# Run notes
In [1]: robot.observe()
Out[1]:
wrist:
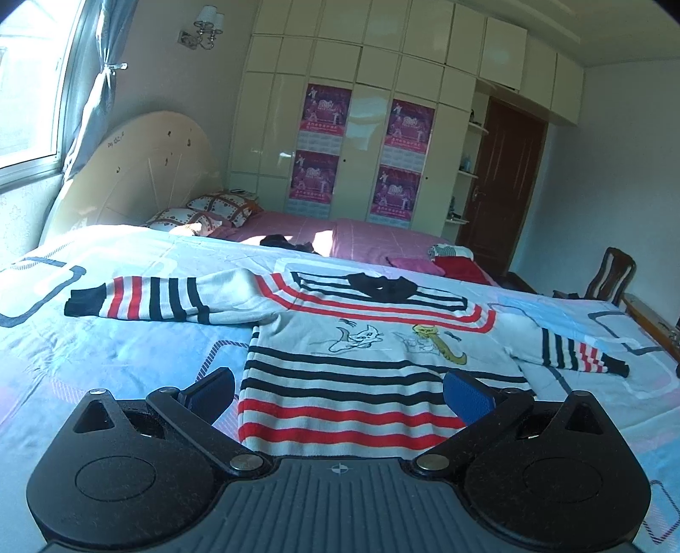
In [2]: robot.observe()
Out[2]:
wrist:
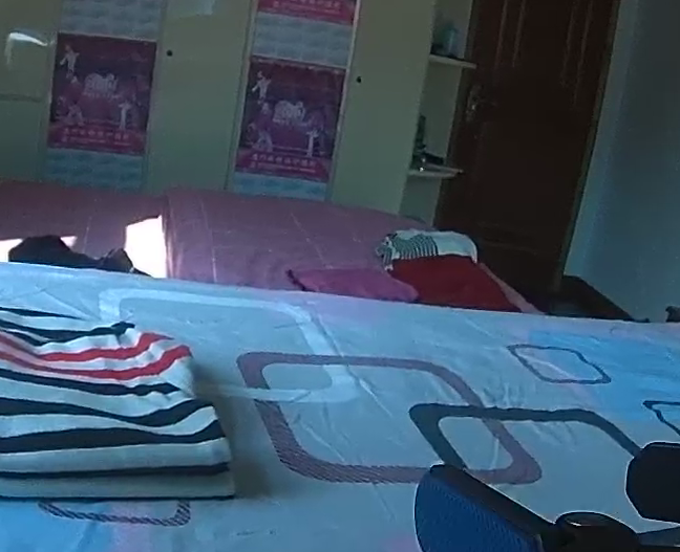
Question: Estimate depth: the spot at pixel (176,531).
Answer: 55.5 cm.

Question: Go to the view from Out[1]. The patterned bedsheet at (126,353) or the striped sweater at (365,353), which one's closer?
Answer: The patterned bedsheet.

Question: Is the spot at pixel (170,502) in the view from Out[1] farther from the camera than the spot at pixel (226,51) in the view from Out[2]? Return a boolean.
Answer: False

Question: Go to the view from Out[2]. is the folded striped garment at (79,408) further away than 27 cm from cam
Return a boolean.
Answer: True

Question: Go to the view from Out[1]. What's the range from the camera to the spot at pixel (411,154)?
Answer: 263.9 cm.

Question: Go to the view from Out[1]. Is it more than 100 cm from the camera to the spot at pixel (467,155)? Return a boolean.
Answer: True

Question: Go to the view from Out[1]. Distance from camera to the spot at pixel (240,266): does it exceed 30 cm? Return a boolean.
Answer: True

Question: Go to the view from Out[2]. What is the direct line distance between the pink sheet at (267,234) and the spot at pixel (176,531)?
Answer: 171.1 cm.

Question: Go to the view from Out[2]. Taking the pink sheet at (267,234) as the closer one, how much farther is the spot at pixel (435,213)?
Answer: 170.8 cm.

